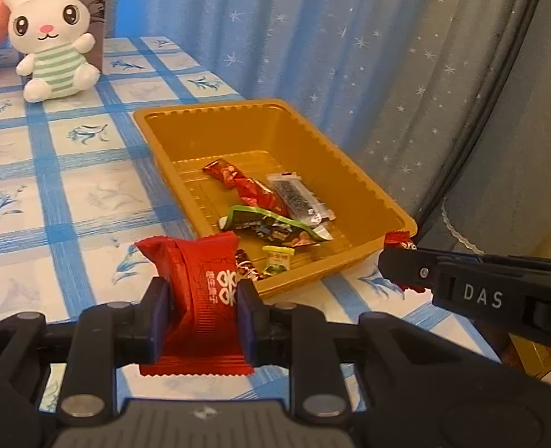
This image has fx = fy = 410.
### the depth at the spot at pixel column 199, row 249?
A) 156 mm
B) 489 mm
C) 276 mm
A) 156 mm

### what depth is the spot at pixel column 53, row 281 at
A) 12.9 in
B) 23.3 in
A) 12.9 in

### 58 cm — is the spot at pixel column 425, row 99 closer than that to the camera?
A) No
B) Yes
A) No

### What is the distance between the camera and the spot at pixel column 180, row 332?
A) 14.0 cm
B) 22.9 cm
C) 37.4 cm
A) 14.0 cm

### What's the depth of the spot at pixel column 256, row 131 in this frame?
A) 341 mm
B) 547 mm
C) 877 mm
B) 547 mm

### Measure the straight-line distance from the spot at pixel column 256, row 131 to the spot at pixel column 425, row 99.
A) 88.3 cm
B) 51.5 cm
A) 88.3 cm

